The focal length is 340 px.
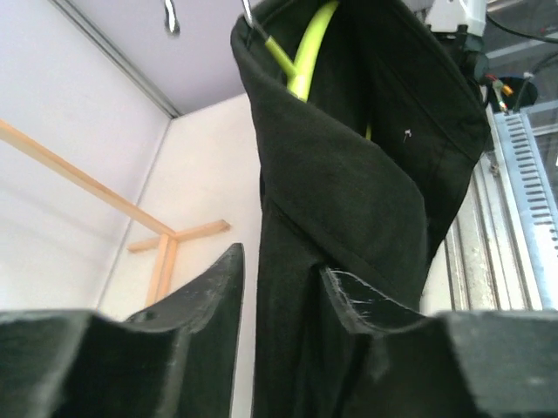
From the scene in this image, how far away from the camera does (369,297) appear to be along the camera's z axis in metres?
0.09

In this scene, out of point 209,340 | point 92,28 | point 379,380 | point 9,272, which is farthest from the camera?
point 92,28

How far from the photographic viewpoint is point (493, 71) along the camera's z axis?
0.56 meters

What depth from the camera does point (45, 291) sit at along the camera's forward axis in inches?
27.11

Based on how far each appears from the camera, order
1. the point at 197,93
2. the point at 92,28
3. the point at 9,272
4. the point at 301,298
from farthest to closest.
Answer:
the point at 197,93 > the point at 92,28 > the point at 9,272 > the point at 301,298

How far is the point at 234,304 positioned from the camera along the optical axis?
0.12 metres

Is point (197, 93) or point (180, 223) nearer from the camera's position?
point (180, 223)

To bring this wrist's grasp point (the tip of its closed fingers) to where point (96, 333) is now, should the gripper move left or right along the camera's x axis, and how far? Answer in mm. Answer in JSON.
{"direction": "left", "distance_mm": 19}

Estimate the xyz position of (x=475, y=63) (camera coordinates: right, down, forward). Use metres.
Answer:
(0.248, -0.188, 0.429)

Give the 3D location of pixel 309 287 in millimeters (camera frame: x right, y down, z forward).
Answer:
(9, 26, 114)

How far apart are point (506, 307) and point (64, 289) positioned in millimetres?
801

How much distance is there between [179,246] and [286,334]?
2.129ft

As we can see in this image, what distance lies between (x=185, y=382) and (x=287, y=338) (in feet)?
0.18

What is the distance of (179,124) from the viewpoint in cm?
100.3

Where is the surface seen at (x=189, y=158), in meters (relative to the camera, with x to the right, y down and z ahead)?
(-0.238, -0.134, 0.877)

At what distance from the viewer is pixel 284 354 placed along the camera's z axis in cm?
11.2

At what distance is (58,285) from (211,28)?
2.220 ft

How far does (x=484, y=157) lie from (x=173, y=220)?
0.62 m

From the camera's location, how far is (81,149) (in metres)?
0.80

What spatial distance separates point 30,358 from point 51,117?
0.89m

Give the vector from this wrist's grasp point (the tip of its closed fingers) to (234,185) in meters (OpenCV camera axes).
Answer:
(-0.098, -0.070, 0.583)

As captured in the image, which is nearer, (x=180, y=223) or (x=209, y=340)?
(x=209, y=340)

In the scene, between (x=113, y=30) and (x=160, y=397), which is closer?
(x=160, y=397)

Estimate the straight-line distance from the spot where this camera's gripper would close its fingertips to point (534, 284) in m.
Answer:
0.39

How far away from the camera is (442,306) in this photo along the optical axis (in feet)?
1.39

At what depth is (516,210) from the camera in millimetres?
436

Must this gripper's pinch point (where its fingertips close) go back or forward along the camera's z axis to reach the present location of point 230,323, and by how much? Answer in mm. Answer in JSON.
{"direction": "back", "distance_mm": 39}
